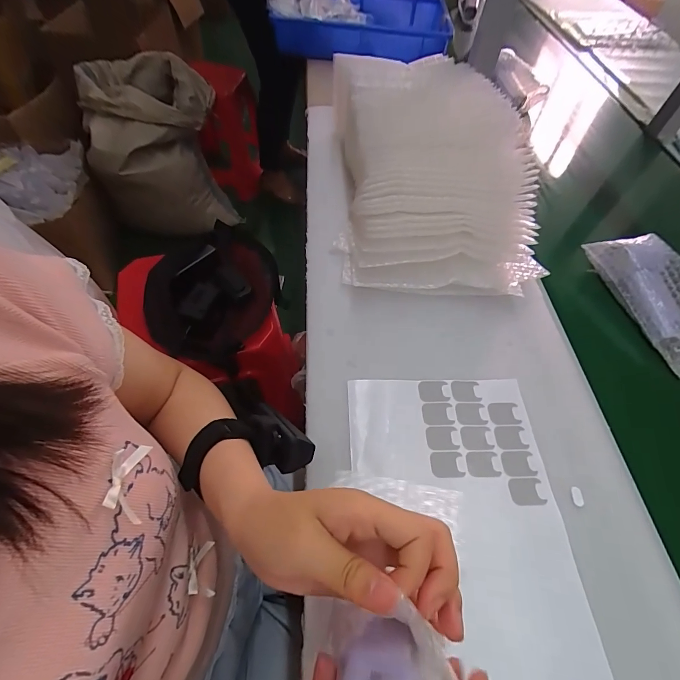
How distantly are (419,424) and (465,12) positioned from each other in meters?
1.338

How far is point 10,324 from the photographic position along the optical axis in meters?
0.174

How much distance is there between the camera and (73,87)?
127.5cm

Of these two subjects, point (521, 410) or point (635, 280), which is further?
point (635, 280)

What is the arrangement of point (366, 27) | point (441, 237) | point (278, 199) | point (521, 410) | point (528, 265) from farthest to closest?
point (278, 199)
point (366, 27)
point (528, 265)
point (441, 237)
point (521, 410)

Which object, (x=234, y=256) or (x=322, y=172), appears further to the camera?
(x=234, y=256)

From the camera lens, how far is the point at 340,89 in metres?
0.616

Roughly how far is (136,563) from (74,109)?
1655 mm

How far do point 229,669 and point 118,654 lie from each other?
243 millimetres

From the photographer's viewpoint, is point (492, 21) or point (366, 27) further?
point (366, 27)

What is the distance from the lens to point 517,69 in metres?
0.773

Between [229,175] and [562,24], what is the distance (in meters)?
1.305

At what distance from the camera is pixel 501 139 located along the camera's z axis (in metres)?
0.458

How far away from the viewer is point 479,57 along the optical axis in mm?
691

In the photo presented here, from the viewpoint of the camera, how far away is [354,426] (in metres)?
0.375

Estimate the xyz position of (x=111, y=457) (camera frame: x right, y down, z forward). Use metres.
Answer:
(-0.131, 0.068, 0.204)

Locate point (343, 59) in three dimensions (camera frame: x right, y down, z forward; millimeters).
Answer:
(5, -437, 555)

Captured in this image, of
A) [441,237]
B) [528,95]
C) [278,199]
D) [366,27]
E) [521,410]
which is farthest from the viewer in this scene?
[278,199]

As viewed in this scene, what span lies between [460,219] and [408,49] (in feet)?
2.282

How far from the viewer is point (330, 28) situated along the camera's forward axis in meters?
0.796

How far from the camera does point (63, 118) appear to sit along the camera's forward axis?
127.3cm

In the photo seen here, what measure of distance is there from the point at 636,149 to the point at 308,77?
0.761 metres

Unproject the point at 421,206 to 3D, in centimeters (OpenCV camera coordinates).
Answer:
(9.9, -16.2, 43.2)
